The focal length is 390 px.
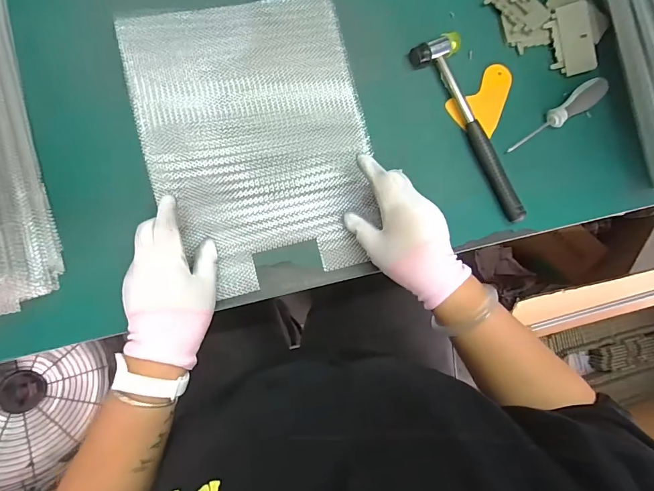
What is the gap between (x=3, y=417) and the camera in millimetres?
761

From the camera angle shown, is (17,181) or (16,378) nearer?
(17,181)

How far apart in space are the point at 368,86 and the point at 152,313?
38.4 cm

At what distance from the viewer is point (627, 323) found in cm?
97.1

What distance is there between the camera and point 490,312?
404 millimetres

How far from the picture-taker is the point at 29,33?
0.42m

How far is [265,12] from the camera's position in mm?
461

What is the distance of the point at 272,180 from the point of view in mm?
460

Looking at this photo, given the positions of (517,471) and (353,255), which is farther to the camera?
(353,255)

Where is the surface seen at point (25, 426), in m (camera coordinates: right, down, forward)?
(-0.597, 0.358, 0.781)

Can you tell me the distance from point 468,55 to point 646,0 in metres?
0.19

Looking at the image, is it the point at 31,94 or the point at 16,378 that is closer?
the point at 31,94

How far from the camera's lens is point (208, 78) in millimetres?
443

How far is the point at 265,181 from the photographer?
1.503ft

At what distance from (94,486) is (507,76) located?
0.62 metres

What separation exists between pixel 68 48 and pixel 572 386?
2.124 feet

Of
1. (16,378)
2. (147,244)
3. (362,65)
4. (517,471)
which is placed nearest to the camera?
(517,471)

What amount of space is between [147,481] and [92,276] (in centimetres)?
25.4

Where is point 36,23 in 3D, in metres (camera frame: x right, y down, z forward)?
(-0.313, -0.239, 0.425)

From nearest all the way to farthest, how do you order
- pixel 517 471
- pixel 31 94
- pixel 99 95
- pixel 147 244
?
pixel 517 471
pixel 147 244
pixel 31 94
pixel 99 95

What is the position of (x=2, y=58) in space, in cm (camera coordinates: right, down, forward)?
(-33.7, -19.4, 40.9)

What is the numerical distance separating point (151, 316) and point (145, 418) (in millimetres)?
90

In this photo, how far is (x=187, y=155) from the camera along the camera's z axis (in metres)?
0.43
